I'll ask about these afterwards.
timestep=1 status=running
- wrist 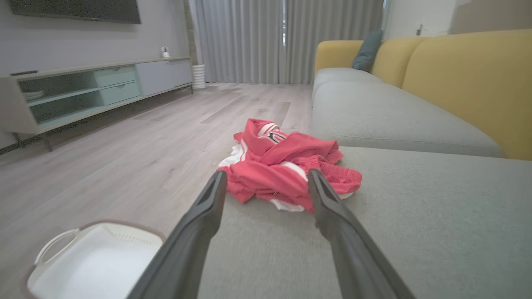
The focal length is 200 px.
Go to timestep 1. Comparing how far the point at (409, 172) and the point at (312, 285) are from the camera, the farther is the point at (409, 172).
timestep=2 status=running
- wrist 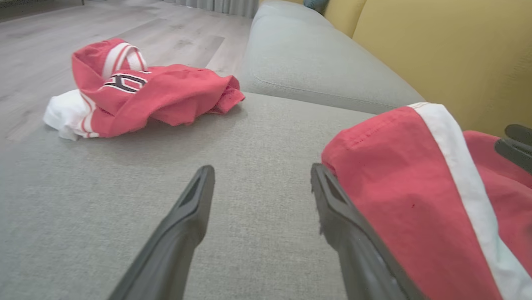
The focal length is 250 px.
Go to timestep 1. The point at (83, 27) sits 1.76 m from the camera.
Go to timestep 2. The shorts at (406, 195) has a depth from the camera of 0.19 m.
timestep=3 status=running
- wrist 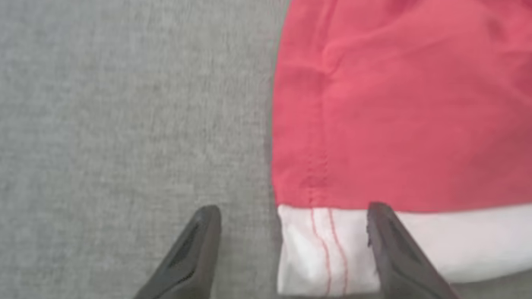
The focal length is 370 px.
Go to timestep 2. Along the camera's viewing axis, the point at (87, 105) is 0.28 m out.
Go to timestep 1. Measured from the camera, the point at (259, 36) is 3.49 m away.
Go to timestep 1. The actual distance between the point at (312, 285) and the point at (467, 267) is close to 0.18 m.
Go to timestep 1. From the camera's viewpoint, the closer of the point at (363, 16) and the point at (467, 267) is the point at (467, 267).
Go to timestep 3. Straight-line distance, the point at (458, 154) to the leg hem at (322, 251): 0.06 m.
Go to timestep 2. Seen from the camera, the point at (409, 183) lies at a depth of 0.19 m.
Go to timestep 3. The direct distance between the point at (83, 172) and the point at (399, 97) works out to 0.10 m.
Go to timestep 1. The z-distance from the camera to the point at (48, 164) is 1.21 m.
